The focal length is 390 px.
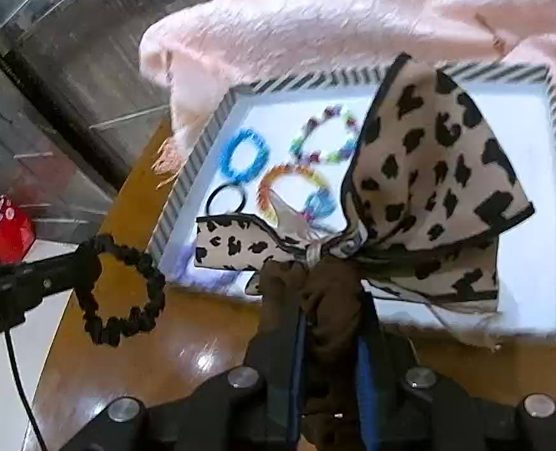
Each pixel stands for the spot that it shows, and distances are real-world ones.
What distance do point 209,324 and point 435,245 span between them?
0.247m

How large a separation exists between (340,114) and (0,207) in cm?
262.9

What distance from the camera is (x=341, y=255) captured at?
120 millimetres

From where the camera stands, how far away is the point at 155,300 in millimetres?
211

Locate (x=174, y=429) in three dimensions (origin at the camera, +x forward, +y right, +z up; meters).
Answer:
(0.070, -0.022, -0.041)

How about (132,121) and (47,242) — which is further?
(47,242)

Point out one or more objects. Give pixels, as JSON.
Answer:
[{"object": "leopard-bow scrunchie", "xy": [429, 174]}]

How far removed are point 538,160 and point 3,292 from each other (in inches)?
13.82

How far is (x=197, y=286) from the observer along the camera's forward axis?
293mm

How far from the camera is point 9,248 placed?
2.157 meters

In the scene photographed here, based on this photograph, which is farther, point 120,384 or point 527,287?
point 120,384

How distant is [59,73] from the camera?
1.037 metres

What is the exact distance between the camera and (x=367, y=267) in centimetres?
11.8

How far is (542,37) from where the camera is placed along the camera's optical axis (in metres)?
0.264

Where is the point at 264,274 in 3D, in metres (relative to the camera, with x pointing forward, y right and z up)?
(0.126, -0.005, -0.016)

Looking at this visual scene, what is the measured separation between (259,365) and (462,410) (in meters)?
0.046

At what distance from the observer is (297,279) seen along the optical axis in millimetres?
118

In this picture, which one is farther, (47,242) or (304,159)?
(47,242)
